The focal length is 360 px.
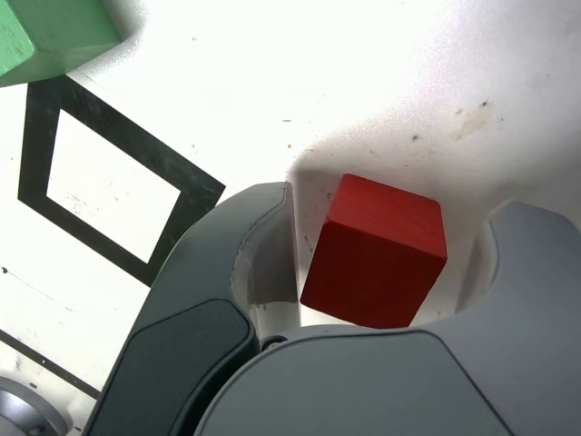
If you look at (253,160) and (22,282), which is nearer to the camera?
(253,160)

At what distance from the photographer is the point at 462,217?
0.465 feet

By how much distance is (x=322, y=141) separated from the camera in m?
0.142

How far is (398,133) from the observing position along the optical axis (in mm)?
133

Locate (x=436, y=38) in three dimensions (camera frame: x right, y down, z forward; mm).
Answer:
(48, -59, 115)

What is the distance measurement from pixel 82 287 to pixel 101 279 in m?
0.024

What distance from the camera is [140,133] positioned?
16.5 centimetres

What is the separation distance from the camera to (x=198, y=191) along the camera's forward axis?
0.173m

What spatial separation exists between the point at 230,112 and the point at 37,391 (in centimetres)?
38.1

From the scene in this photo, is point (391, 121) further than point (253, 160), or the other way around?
point (253, 160)

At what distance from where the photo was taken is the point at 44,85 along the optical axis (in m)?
0.168

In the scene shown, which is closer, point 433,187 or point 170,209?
point 433,187

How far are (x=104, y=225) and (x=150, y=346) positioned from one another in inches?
6.22

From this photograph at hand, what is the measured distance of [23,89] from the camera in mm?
172

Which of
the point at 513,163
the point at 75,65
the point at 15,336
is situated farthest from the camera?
the point at 15,336

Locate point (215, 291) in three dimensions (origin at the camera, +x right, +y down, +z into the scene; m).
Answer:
(-0.016, 0.016, 0.079)

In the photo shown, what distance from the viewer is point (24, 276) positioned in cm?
25.7

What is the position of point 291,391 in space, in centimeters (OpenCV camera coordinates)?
(0.1, 2.7, 5.5)

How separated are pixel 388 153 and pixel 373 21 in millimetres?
46

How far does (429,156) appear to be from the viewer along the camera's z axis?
13.4cm

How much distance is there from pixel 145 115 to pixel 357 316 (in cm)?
12.6

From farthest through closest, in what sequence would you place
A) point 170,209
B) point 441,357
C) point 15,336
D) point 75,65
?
point 15,336 → point 170,209 → point 75,65 → point 441,357

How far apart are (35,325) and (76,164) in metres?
0.182
